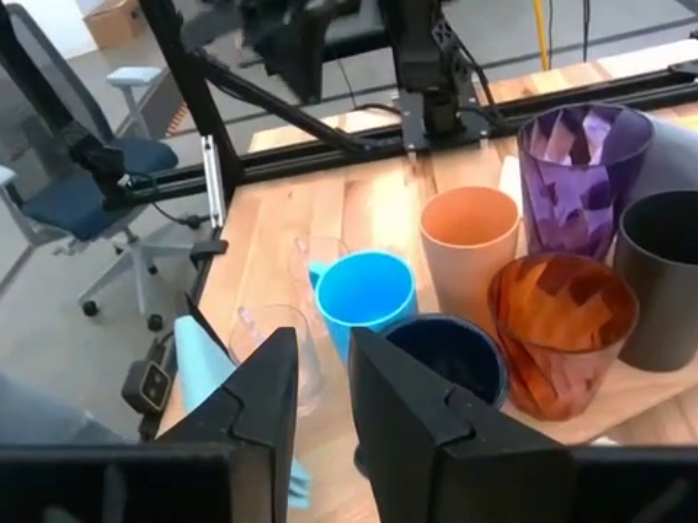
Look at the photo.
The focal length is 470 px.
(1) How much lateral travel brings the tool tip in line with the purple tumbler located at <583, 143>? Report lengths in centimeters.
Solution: 24.8 cm to the right.
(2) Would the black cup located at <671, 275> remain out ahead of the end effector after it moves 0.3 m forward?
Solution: No.
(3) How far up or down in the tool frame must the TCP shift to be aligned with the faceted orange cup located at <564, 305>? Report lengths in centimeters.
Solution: 10.0 cm down.
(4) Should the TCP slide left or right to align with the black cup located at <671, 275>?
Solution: Right.
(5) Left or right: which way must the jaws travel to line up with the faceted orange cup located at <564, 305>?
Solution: Right.
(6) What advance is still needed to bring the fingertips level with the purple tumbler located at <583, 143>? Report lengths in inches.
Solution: 12.6 in.
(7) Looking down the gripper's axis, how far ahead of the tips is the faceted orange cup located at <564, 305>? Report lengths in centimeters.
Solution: 23.1 cm.
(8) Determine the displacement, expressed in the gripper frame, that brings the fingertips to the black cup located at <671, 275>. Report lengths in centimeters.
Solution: 23.7 cm to the right, 5.6 cm down, 18.3 cm forward.
